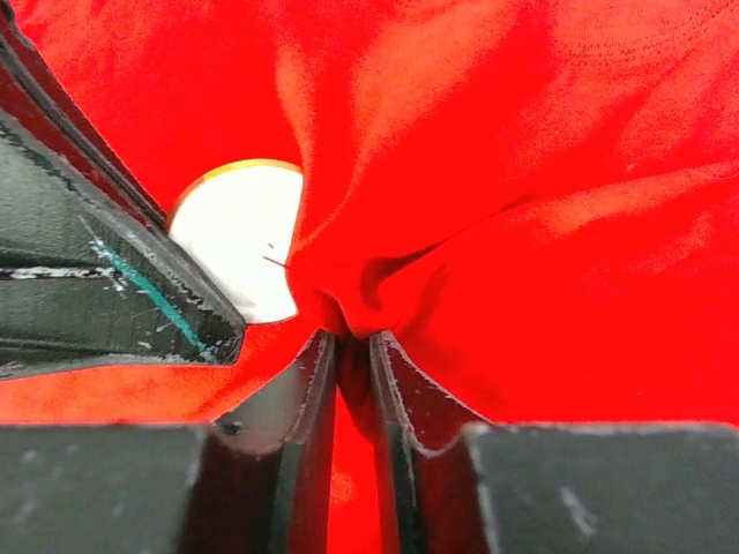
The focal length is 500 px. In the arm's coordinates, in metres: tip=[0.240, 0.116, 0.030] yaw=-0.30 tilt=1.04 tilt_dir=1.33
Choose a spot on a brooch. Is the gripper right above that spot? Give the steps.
Brooch: pixel (240, 237)
Spot straight below the gripper: (352, 334)
Gap right in the image ≈ -0.020 m
Gap up in the image ≈ 0.021 m
Image right, in the arm's axes = (cos(yaw), sin(yaw)) = (cos(-0.30), sin(-0.30)) = (0.955, -0.296)
Image up, in the arm's axes = (-sin(yaw), cos(yaw)) = (0.296, 0.955)
Move = gap right × image right + gap up × image up = -0.020 × (0.955, -0.296) + 0.021 × (0.296, 0.955) = (-0.013, 0.026) m
Goal = tip + move = (0.240, 0.116) + (-0.013, 0.026) = (0.227, 0.142) m
Distance to move = √((-0.013)² + 0.026²) = 0.029 m
Lined up (within 0.02 m)? 0.029 ≥ 0.02, so no
